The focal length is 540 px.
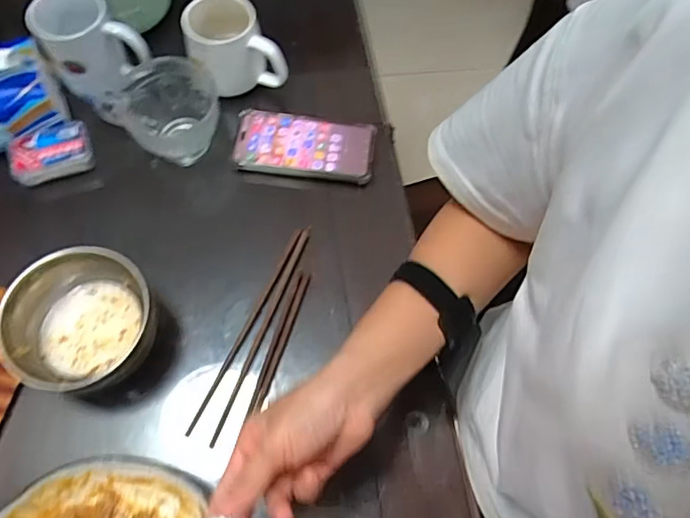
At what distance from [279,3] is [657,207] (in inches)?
30.78

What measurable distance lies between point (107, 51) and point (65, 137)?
0.114 m

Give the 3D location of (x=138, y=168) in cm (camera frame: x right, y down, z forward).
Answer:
(-26.9, -11.7, 70.5)

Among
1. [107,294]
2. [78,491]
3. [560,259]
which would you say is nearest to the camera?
[560,259]

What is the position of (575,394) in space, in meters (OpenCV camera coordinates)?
(0.118, 0.069, 0.278)

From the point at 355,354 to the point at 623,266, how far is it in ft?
0.635

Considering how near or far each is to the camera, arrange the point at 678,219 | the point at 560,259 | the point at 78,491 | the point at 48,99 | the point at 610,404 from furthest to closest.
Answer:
the point at 48,99
the point at 78,491
the point at 560,259
the point at 610,404
the point at 678,219

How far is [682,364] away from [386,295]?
0.699 feet

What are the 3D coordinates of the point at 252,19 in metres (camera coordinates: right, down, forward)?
(-0.107, -0.276, 0.625)

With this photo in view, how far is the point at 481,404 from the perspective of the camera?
0.456m

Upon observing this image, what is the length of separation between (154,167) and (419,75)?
1270mm

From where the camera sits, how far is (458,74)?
1.872m

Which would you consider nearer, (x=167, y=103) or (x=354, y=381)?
(x=354, y=381)

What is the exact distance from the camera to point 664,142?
22.3 cm

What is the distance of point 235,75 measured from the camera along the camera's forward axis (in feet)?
2.188

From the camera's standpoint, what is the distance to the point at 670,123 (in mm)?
219

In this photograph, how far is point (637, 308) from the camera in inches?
9.46

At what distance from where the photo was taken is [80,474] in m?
0.466

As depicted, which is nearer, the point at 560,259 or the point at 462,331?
the point at 560,259

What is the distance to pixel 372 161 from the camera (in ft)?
2.157

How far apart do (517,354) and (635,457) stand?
0.112 m

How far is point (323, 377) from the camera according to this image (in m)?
0.379

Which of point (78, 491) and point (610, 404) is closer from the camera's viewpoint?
point (610, 404)
